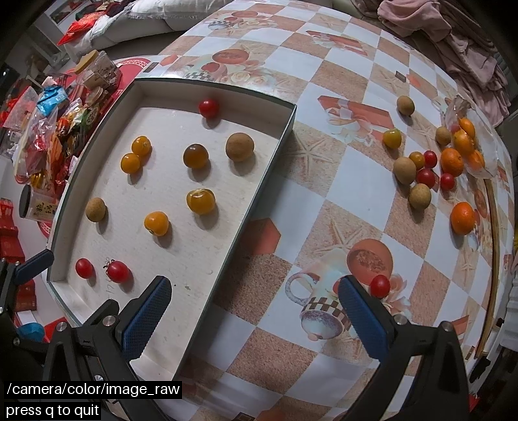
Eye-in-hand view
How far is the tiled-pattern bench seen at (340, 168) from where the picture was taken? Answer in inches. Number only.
6.7

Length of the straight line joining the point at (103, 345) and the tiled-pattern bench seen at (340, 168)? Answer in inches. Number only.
8.2

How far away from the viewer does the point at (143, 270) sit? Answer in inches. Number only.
6.5

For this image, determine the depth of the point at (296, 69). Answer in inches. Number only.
7.5

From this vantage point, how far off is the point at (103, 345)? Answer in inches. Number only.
1.9

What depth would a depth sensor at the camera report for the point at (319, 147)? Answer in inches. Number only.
6.9

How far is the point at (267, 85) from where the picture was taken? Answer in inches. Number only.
7.4

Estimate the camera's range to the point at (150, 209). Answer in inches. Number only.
6.8

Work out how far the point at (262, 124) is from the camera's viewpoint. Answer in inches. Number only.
7.1

